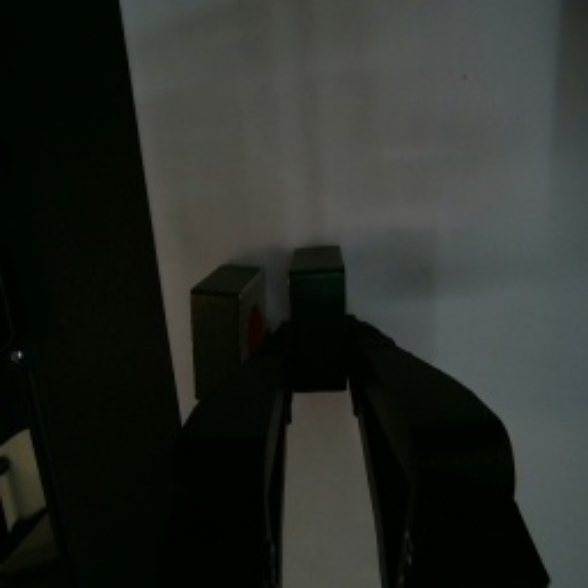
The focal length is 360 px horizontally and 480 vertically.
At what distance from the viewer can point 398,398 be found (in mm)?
85

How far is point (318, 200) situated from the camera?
0.16 meters

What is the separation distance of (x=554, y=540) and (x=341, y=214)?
0.16m

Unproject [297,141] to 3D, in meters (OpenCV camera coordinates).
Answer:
(0.000, -0.051, 0.159)

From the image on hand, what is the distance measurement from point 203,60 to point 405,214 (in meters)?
0.10

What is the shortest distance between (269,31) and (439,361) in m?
0.13

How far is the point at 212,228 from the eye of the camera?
172 millimetres

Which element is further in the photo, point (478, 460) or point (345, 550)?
point (345, 550)

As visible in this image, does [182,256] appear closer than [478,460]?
No

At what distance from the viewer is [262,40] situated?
15.3cm

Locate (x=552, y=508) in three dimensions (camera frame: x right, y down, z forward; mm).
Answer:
(125, 78, 174)

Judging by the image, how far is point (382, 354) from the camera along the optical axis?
0.349ft

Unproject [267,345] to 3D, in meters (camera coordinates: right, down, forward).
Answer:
(-0.010, 0.013, 0.120)

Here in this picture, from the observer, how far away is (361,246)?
0.539ft

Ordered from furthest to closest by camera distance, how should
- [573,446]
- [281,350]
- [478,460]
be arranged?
[573,446] > [281,350] > [478,460]

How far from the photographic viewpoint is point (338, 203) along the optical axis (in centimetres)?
16.3

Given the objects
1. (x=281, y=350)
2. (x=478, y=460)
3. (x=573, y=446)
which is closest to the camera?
(x=478, y=460)

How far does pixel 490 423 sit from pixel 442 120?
10.7 centimetres

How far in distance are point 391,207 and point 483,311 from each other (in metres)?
0.05

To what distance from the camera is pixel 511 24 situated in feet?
0.45

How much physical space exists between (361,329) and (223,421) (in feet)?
0.20

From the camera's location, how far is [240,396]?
92 millimetres
